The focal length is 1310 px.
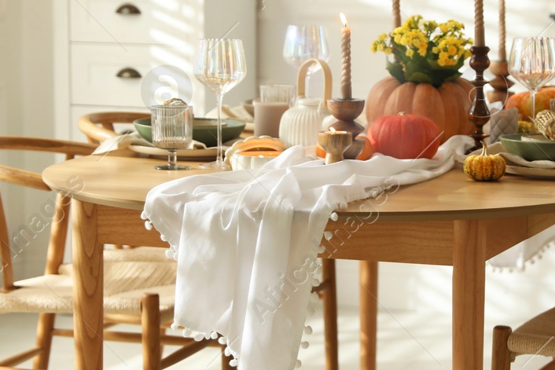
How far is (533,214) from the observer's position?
222 centimetres

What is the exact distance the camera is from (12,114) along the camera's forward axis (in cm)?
513

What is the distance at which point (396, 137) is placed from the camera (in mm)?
2585

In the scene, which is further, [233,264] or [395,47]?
[395,47]

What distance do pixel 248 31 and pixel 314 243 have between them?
288 cm

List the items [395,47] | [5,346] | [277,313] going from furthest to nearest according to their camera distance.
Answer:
1. [5,346]
2. [395,47]
3. [277,313]

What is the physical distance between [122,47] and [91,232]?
2.38m

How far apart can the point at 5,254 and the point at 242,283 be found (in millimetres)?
938

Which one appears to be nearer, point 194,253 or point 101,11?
point 194,253

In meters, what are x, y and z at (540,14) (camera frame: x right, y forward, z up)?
(0.92, 4.61, 0.60)

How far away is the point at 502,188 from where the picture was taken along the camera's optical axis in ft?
7.88

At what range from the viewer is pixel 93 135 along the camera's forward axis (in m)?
3.28

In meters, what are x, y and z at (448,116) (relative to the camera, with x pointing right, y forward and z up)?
(0.36, 2.79, 0.15)

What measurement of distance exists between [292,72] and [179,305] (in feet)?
9.24

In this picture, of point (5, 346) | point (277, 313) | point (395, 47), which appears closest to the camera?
point (277, 313)

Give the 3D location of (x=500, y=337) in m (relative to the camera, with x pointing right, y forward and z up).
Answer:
(0.43, 2.49, -0.29)

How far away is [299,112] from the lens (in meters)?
2.72

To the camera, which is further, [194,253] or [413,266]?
[413,266]

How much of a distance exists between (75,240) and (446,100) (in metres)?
0.87

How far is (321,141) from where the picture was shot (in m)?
2.47

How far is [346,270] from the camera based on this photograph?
5023 mm

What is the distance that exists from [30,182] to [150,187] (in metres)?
0.33

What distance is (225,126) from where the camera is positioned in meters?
2.94
